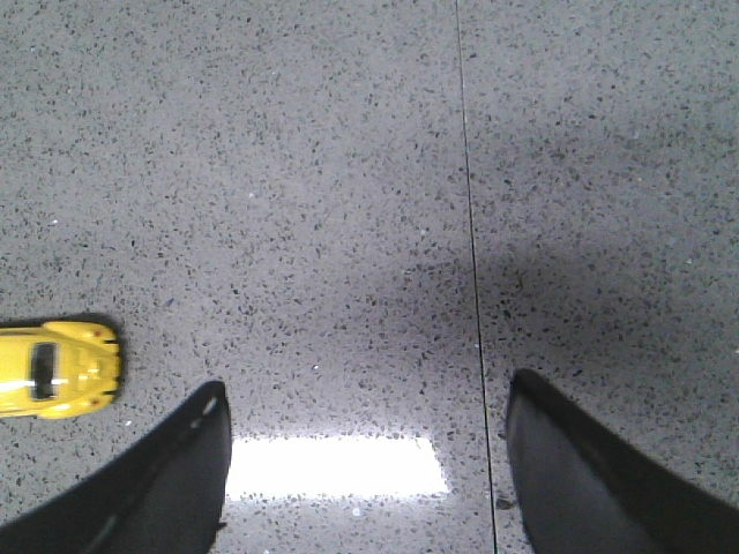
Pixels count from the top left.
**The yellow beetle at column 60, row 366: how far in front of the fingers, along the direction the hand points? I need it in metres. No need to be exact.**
0.14 metres

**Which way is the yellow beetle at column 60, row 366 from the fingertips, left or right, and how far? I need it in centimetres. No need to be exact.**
left: 15 centimetres

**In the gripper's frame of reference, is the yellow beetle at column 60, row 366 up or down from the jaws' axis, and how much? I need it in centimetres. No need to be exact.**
down: 7 centimetres

